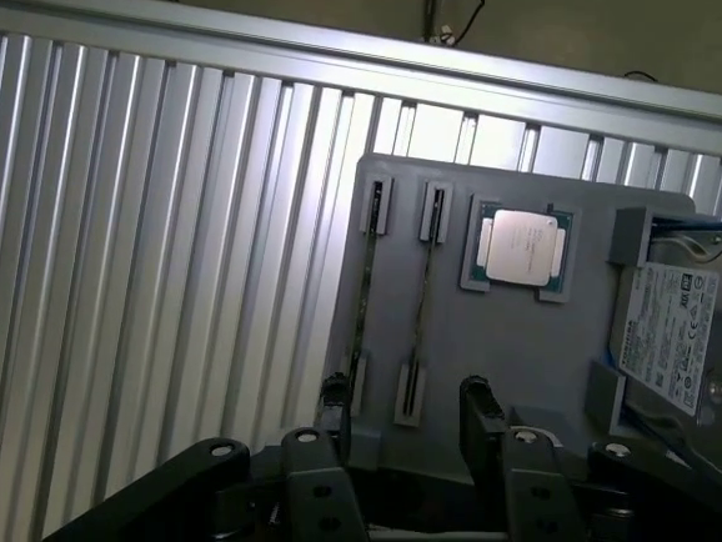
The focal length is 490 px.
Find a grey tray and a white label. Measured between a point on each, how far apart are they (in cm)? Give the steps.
Grey tray: pixel (515, 355), depth: about 30.4 cm
White label: pixel (682, 331), depth: about 22.0 cm
Offset across the image: about 5.8 cm
Depth offset = 30.4 - 22.0 = 8.4 cm
Straight-line distance = sqrt(offset across the image^2 + depth offset^2) = sqrt(5.8^2 + 8.4^2) = 10.2 cm
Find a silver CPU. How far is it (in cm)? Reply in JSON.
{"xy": [520, 246], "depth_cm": 28.8}
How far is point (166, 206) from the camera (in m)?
0.326
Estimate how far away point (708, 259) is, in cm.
20.9
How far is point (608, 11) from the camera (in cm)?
110.3
